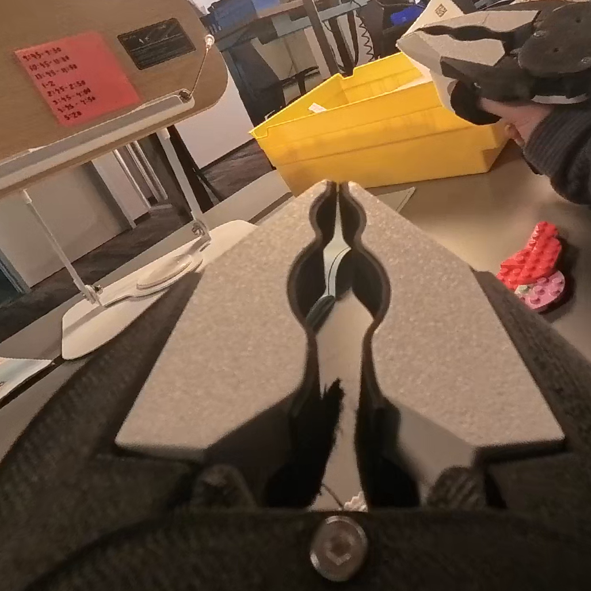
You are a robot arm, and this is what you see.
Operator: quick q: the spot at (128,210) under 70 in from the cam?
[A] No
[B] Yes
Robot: [A] No
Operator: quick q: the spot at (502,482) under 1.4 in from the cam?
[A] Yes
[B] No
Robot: [B] No
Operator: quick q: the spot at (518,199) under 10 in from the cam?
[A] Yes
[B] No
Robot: [B] No
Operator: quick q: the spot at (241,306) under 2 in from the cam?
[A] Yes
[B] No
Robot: [B] No
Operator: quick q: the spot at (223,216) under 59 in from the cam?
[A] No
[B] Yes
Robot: [B] Yes
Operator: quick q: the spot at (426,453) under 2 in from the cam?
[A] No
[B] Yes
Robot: [A] No
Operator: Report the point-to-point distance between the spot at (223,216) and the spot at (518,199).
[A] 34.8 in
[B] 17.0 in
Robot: [B] 17.0 in
